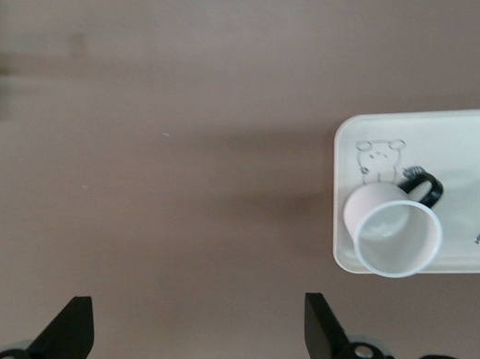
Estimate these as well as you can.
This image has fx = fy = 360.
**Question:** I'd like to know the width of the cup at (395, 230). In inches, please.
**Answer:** 4 inches.

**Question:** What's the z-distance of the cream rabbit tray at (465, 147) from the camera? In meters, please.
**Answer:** 0.45 meters.

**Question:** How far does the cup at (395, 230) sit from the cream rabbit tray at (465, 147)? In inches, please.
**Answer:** 5 inches.

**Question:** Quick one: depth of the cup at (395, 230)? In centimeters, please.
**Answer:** 48 centimeters.

